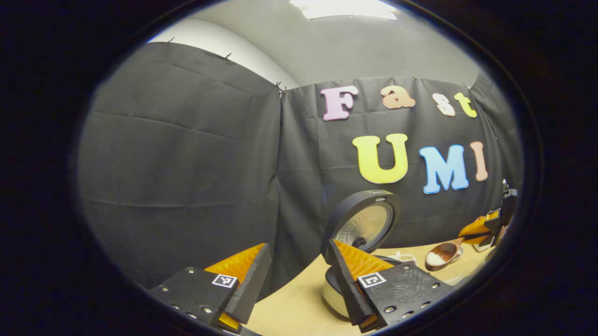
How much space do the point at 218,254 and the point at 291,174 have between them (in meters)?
0.73

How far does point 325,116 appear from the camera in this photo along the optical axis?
1.01 metres

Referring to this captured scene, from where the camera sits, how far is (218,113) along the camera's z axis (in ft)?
2.27

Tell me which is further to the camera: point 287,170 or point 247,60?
point 247,60

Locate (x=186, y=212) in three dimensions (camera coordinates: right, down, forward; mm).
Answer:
(-495, 215, 488)

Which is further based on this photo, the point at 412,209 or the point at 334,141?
the point at 334,141

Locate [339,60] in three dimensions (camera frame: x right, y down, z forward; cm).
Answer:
(70.1, -216.9, 187.5)

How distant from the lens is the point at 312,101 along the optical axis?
1.08 m

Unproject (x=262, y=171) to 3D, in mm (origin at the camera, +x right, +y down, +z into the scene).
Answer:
(-245, 13, 950)

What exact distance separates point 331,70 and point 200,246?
326.0 centimetres

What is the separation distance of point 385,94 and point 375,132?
1.298ft

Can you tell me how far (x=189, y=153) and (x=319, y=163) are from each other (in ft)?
2.48

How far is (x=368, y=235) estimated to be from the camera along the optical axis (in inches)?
14.41

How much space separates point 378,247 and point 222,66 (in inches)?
53.62

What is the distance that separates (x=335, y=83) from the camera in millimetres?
1043

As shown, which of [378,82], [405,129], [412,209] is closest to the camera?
[412,209]

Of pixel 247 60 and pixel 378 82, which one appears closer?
pixel 378 82

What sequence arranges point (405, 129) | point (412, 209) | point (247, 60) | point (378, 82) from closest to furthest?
point (412, 209)
point (405, 129)
point (378, 82)
point (247, 60)

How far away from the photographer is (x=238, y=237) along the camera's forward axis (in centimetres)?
69.3

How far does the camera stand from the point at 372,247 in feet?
1.22

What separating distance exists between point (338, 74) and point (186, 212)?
318.7 cm

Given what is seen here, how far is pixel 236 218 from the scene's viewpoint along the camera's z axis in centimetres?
71.6

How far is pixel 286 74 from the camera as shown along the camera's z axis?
7.810ft
